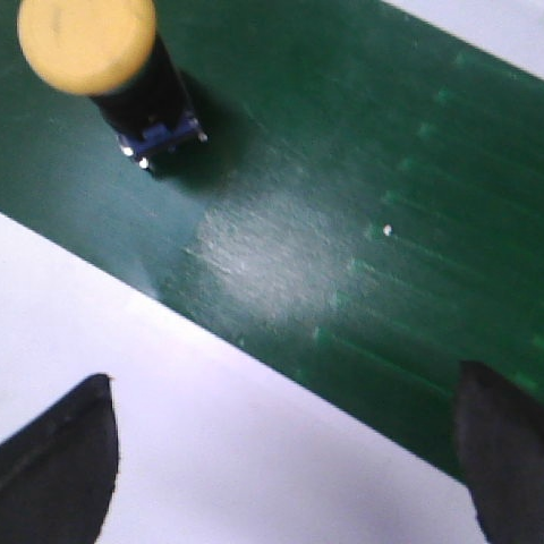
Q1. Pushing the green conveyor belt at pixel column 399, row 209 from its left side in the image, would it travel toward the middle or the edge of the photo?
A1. the edge

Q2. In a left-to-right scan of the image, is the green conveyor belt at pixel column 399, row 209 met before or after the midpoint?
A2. after

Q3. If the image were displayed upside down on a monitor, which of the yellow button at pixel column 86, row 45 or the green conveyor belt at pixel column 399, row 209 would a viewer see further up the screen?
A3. the green conveyor belt

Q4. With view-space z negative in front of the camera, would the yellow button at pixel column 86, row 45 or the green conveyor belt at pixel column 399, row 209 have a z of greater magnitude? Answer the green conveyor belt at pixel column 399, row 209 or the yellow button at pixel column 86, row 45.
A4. the green conveyor belt

